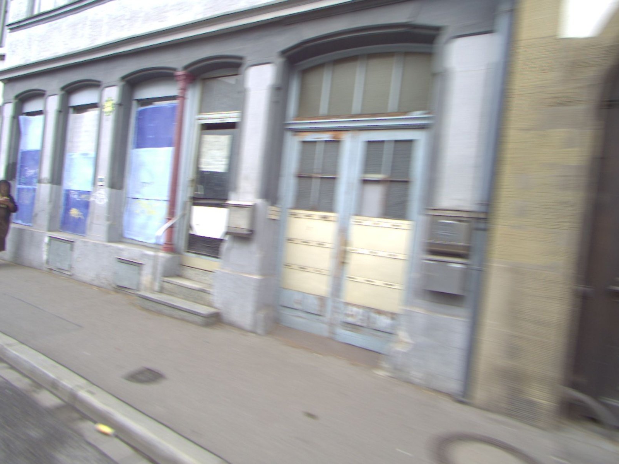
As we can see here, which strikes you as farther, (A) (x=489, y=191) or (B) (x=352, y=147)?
(B) (x=352, y=147)

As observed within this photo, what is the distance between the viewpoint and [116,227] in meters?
6.35

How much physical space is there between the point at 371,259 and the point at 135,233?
13.4ft

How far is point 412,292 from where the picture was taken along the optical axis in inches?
154

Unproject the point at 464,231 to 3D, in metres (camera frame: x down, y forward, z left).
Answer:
(0.00, 3.42, -1.38)

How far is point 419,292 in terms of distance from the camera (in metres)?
3.65

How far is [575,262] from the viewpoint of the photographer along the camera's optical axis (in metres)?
2.98

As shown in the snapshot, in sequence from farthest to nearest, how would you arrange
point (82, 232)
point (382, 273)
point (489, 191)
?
point (82, 232)
point (382, 273)
point (489, 191)

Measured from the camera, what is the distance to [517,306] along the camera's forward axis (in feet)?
10.2

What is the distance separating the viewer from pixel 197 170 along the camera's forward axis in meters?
5.65

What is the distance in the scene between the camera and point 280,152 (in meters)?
4.77

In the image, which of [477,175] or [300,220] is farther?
[300,220]

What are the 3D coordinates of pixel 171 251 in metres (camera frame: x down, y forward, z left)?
(0.28, 5.57, 2.03)

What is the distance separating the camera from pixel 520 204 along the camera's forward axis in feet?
10.3

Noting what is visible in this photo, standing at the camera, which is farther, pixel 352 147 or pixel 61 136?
pixel 61 136

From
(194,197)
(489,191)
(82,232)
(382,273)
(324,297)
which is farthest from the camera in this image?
(82,232)

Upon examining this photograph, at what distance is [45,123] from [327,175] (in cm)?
619

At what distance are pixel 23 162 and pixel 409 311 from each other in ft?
28.9

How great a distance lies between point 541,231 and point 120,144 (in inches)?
240

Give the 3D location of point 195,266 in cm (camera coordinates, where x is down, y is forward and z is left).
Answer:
(49, 553, 166)

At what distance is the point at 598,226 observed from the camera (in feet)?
10.2

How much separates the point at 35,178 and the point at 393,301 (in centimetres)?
785

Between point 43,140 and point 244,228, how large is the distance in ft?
18.0
